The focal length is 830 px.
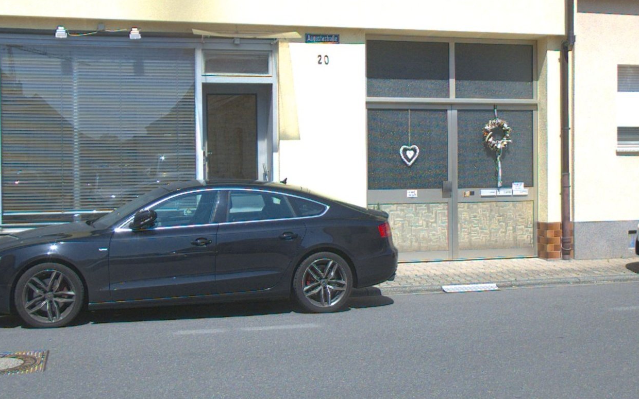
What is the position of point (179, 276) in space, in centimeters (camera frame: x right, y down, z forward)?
(-142, 75, 851)

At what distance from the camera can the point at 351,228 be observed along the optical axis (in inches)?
359

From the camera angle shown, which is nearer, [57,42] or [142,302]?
[142,302]

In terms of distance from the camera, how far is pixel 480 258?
12.8 metres

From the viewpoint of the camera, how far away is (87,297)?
8613 mm

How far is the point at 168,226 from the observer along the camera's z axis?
9975mm

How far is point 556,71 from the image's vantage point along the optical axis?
12704 millimetres

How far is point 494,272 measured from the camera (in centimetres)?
1180

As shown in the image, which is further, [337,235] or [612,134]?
[612,134]

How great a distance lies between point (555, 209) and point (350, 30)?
4.15m

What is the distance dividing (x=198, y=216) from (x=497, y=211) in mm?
5055

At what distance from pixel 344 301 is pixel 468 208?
4.45 meters

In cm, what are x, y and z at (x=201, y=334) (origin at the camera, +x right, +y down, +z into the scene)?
(-109, 119, 772)

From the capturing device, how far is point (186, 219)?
10148mm

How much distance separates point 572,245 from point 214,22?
6243mm

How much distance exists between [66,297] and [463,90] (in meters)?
6.90

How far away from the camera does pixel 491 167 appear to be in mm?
12819

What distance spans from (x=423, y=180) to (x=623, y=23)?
398 cm

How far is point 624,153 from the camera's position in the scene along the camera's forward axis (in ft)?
42.5

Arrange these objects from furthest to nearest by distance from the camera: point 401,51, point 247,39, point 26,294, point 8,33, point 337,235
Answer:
point 401,51 → point 247,39 → point 8,33 → point 337,235 → point 26,294

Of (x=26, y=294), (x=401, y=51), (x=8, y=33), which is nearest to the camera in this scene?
(x=26, y=294)

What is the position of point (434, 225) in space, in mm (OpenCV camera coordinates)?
(1746, 372, 12632)

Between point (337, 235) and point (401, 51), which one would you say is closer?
point (337, 235)
